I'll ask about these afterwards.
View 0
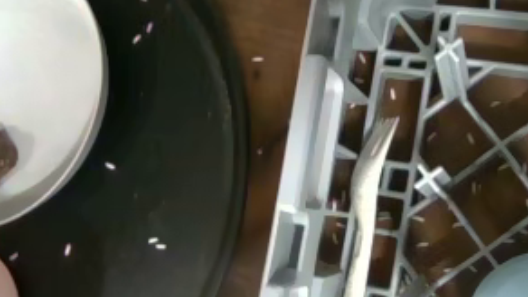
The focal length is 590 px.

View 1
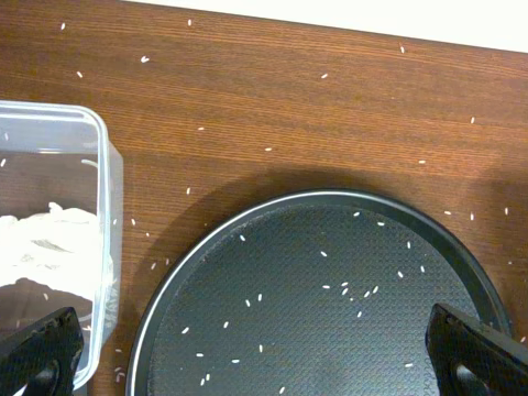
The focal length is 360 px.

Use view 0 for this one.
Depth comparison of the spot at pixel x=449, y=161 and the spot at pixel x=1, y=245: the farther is the spot at pixel x=1, y=245.
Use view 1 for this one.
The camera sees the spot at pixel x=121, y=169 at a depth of 13 inches.
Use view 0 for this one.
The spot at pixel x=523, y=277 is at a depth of 9 inches.
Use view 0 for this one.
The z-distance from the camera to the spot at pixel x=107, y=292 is 15 inches.
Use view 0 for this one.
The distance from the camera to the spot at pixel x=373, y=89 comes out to 13 inches.
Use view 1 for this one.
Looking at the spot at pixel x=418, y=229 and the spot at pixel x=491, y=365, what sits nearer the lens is the spot at pixel x=491, y=365.
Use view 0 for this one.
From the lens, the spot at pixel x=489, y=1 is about 12 inches away.
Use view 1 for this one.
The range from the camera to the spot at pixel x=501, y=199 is 15 inches.
